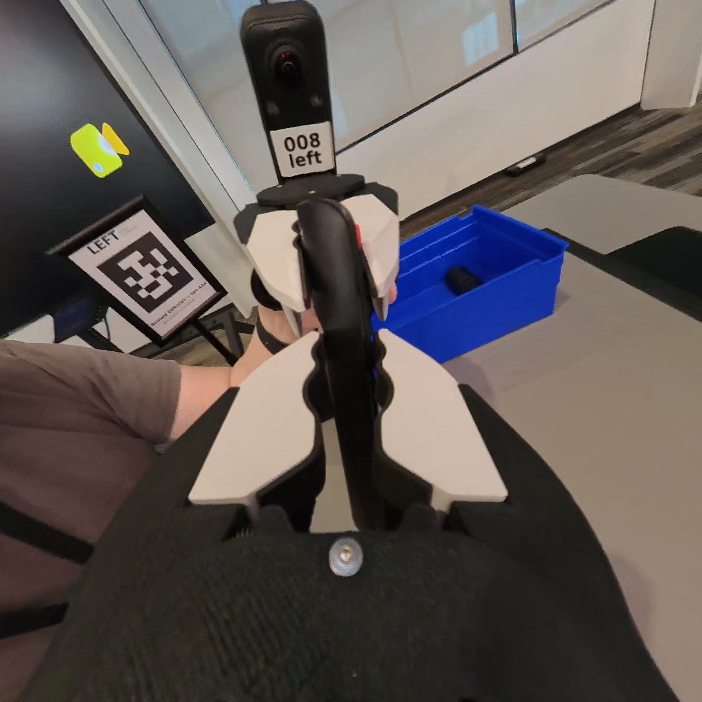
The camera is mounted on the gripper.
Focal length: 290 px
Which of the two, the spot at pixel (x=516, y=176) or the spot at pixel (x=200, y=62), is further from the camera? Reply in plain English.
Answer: The spot at pixel (x=516, y=176) sits farther back.
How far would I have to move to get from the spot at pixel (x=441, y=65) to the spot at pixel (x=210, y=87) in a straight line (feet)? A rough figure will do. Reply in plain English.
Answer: Looks like 6 feet.
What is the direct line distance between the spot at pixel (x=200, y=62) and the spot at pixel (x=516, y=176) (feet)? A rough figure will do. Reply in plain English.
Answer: That's roughly 8 feet.
